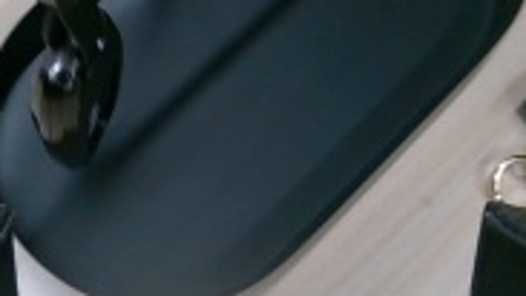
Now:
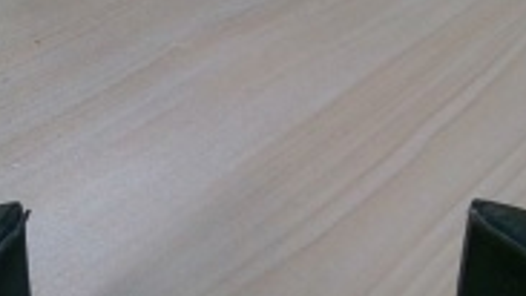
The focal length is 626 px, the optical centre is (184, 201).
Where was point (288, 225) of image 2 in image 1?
out of view
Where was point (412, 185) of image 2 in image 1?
out of view
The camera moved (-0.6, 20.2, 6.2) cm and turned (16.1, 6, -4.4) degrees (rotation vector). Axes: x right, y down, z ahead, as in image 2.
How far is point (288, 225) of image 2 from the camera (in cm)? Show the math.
Same point in image 1: out of view, so can't triangulate
Depth by eye: about 16.0 cm
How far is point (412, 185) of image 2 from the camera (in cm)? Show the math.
Same point in image 1: out of view, so can't triangulate
Depth by eye: about 17.5 cm
